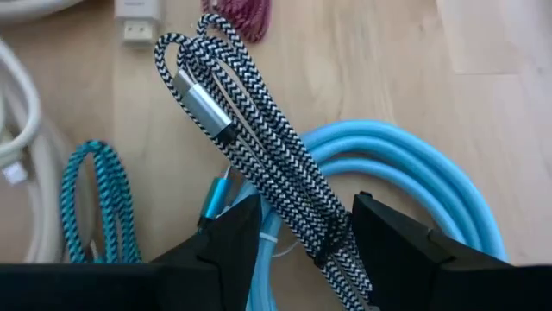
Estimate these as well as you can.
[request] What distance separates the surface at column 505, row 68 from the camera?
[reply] 16.2 cm
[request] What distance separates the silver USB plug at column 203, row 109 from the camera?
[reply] 8.7 cm
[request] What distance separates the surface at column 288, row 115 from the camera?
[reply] 12.8 cm
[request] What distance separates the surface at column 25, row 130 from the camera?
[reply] 8.6 cm
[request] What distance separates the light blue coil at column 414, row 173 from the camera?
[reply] 12.8 cm
